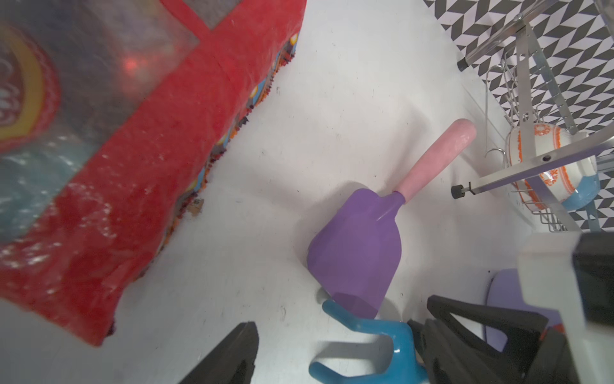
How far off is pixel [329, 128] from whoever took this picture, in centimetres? Maybe 19.0 cm.
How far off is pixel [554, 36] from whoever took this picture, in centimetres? Maybe 36.3 cm.
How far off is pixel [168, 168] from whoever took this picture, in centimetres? Maybe 8.4 cm.
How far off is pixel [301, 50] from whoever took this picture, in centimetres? Maybe 19.1 cm.
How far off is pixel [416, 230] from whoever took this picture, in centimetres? Maybe 23.1 cm.
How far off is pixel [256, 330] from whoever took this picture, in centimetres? Maybe 9.1 cm.
